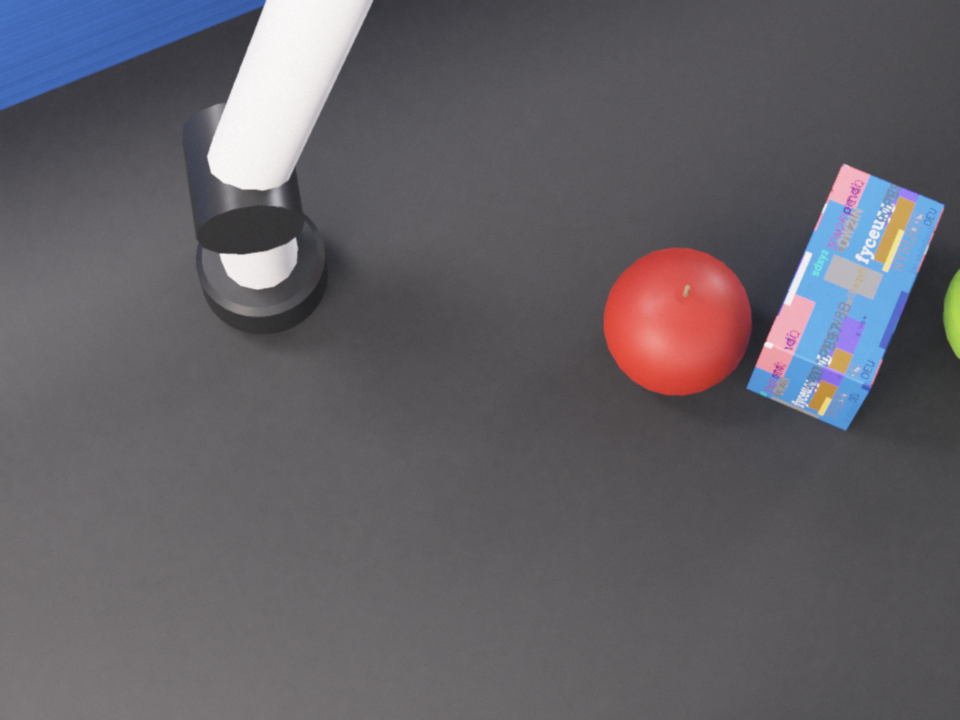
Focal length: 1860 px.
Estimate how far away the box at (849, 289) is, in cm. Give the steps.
Physical span: about 14.0 cm
Endpoints: (799, 410), (894, 185)
Span in the image = sqrt((894 - 799)^2 + (410 - 185)^2) = 244 px
Depth = focal length * physical span / span in the image = 1860 * 14.0 / 244 = 106.7 cm
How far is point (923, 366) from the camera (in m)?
1.100
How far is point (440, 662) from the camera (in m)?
1.032
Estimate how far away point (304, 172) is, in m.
1.142
